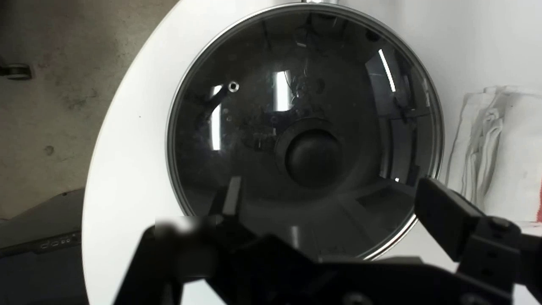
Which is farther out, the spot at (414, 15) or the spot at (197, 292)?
the spot at (197, 292)

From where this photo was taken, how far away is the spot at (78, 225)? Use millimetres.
708 mm

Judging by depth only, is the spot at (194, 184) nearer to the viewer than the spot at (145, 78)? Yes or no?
yes

